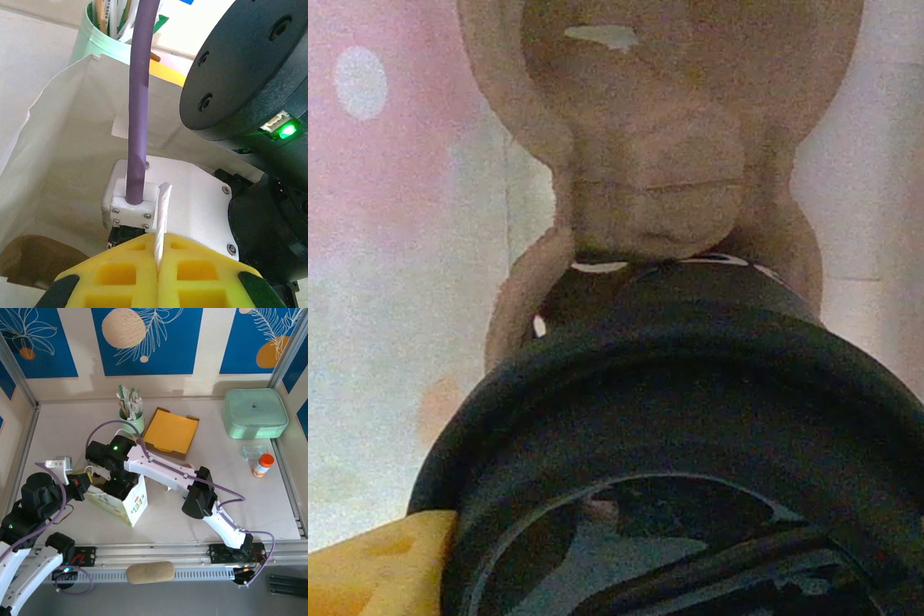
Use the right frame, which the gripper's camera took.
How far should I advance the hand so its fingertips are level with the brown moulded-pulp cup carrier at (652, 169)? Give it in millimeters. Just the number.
61
